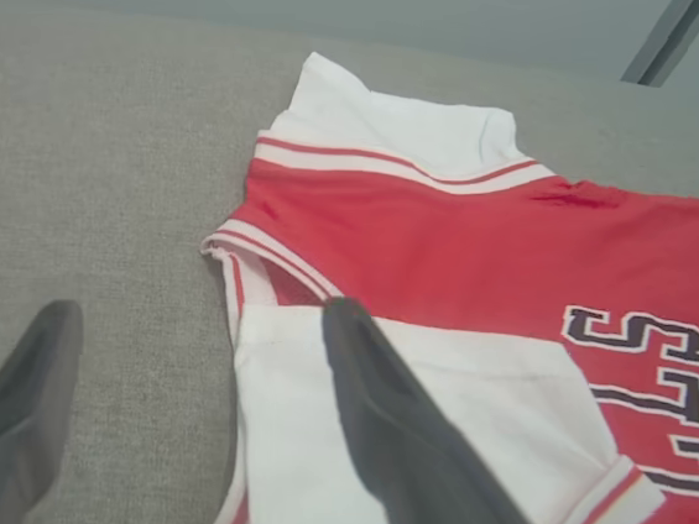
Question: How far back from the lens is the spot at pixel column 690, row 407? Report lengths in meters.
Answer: approx. 0.270 m

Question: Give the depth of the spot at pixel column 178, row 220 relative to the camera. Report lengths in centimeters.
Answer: approx. 26.1 cm

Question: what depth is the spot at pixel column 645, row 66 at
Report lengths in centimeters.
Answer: approx. 91.6 cm

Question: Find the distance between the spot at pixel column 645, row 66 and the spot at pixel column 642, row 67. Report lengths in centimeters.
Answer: approx. 0.3 cm

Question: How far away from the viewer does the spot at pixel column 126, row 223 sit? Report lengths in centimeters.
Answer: approx. 25.0 cm

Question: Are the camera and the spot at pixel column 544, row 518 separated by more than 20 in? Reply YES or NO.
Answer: NO

